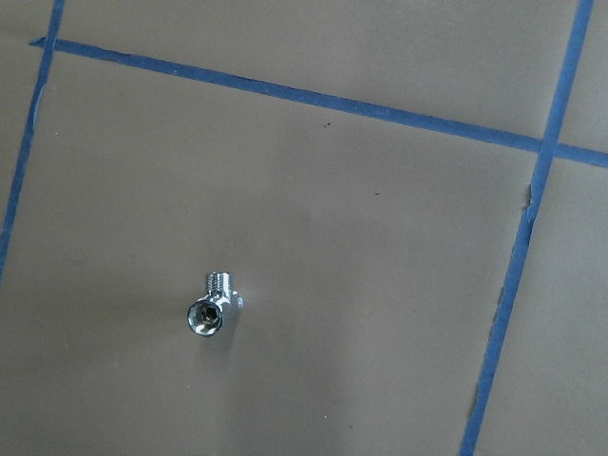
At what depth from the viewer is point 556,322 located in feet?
1.034

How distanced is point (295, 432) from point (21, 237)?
0.276m

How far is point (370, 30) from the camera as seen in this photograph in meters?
0.331

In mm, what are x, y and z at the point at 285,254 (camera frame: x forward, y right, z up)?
(339, -15, -21)

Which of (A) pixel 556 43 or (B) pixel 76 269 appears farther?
(B) pixel 76 269

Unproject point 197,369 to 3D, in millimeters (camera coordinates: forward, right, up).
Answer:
(348, -85, -113)

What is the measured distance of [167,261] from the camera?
350mm

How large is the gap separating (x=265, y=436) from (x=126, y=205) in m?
0.213

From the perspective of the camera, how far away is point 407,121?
328 mm

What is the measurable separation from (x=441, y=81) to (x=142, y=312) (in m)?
0.292

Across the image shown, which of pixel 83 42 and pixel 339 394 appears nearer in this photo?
pixel 339 394

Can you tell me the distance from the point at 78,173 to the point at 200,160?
0.104 meters

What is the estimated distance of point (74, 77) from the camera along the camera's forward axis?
36.0 cm

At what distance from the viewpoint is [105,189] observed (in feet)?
1.170

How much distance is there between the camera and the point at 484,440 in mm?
321

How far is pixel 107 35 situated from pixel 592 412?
0.468m

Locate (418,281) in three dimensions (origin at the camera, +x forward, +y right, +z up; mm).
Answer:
(327, 84, -41)

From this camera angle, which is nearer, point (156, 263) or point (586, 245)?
point (586, 245)

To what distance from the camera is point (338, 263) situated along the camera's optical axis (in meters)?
0.334

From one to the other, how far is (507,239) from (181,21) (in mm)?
301

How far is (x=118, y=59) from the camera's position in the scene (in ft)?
1.166
